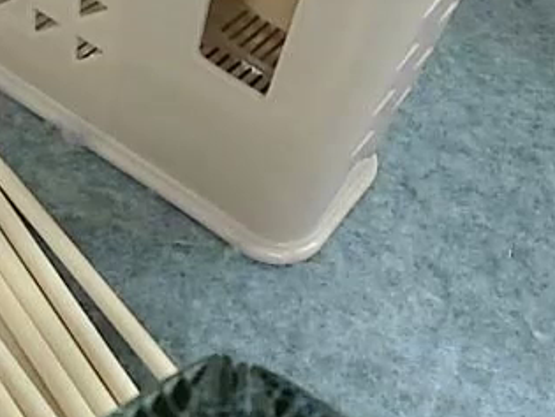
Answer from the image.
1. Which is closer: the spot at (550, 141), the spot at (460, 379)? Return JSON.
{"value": "spot at (460, 379)"}
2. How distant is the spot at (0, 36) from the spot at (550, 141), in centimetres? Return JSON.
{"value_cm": 20.9}
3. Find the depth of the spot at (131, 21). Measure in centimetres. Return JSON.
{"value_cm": 21.2}
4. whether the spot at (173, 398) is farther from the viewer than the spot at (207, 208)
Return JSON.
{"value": false}
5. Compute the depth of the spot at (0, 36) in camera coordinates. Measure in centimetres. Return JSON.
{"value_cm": 24.5}
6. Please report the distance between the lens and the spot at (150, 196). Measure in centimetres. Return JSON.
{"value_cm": 24.6}
